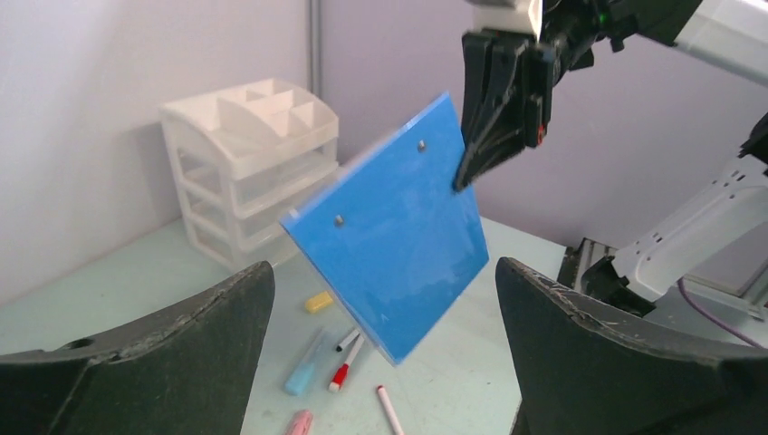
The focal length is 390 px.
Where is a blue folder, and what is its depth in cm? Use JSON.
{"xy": [388, 236], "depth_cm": 31.2}
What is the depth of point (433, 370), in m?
0.549
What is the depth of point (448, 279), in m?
0.386
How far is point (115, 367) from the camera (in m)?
0.063
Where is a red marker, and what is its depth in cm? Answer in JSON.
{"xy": [340, 376], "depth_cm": 51.3}
